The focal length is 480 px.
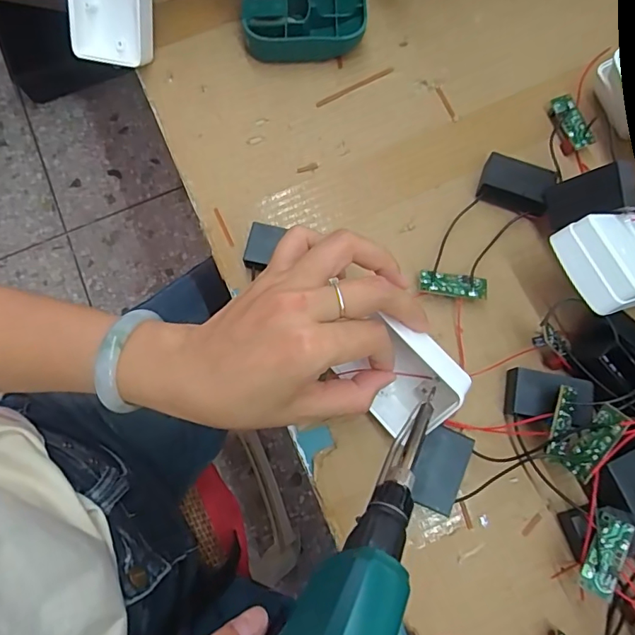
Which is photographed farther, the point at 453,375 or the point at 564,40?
the point at 564,40

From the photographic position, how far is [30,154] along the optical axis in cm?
120.9

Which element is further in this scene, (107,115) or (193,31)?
(107,115)

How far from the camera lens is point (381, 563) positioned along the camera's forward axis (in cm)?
19.0

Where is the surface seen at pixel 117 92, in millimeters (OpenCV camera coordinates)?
(-527, -592, 1245)

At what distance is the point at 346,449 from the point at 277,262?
0.424 feet

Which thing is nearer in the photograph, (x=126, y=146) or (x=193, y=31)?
(x=193, y=31)

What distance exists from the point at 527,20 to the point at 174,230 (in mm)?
929

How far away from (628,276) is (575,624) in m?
0.202

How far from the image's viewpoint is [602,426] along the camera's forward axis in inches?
10.51

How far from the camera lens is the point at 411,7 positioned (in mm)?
394

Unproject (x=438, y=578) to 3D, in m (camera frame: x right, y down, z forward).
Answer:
(0.072, 0.156, 0.286)

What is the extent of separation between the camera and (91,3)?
1.163 ft

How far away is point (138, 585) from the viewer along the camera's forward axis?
34.5 centimetres

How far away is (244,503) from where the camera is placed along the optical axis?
982 mm

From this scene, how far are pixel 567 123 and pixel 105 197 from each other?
110.2cm

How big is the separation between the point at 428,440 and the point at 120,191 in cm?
112.2

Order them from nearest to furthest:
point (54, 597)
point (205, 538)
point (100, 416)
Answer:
point (54, 597), point (100, 416), point (205, 538)

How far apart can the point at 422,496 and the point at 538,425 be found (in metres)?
0.083

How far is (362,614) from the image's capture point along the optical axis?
17.7cm

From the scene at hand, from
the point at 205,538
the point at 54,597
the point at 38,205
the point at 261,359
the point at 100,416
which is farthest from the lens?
the point at 38,205

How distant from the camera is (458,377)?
269 mm

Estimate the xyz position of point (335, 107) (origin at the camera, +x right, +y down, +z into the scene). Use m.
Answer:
(0.014, -0.162, 0.367)
